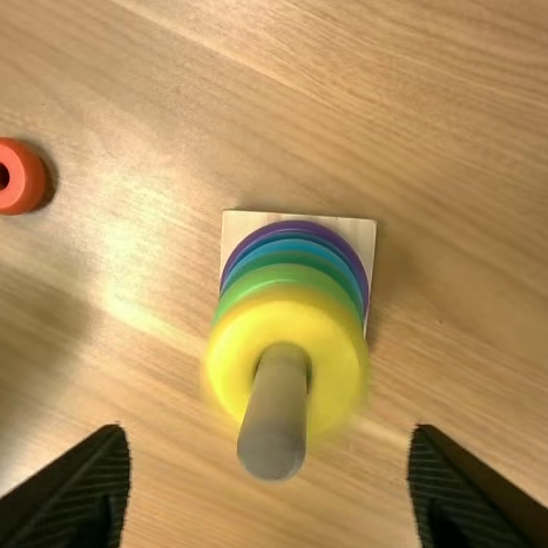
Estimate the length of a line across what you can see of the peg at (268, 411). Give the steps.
Actual span ~ 1.4 cm
Edge pixels: (247, 410), (306, 413)
Apparent span = sqrt((306 - 247)**2 + (413 - 410)**2) = 59 px
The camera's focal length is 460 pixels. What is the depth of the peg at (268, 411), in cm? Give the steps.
Depth = focal length * actual span / apparent span = 460 * 1.4 / 59 = 10.9 cm
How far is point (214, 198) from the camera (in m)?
0.266
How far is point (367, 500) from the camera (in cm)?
29.6
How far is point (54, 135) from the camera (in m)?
0.266
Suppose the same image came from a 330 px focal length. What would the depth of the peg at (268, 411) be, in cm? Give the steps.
Depth = focal length * actual span / apparent span = 330 * 1.4 / 59 = 7.8 cm
